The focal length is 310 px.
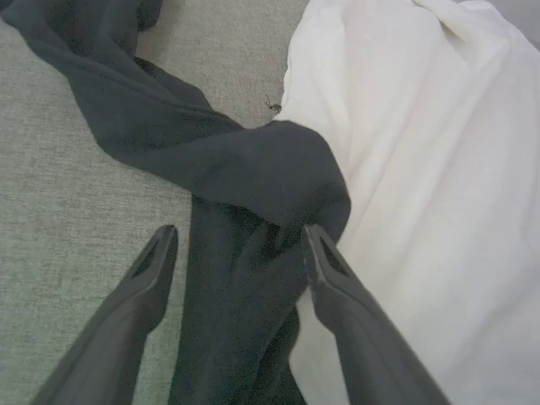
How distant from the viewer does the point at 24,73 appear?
0.472 feet

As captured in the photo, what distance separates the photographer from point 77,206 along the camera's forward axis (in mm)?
122

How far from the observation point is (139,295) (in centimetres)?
7.3

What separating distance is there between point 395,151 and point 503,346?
0.102 meters

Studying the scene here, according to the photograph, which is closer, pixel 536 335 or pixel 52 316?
pixel 52 316

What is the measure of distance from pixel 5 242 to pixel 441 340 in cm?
17.9

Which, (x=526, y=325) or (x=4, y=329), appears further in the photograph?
(x=526, y=325)

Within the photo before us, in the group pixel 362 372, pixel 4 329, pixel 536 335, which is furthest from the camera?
pixel 536 335

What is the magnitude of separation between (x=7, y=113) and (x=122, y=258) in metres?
0.089

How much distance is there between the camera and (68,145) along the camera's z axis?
0.433ft

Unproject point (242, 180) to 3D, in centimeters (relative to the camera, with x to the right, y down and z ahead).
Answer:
(-1.1, -0.8, 11.9)

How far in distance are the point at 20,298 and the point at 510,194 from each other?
0.226 metres

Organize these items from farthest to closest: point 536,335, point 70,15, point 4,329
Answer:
point 536,335 → point 70,15 → point 4,329

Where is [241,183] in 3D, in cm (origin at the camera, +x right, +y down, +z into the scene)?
(-1.1, -0.7, 12.0)

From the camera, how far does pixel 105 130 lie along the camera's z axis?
124mm

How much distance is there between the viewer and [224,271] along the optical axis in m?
0.122

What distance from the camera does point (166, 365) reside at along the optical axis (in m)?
0.112

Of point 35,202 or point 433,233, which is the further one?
point 433,233

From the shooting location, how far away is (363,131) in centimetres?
17.2

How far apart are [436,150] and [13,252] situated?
195 mm

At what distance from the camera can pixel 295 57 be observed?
18.3 cm

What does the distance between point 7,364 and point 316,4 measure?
0.893 ft

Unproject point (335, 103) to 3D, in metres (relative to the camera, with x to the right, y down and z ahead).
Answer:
(0.034, -0.052, 0.166)
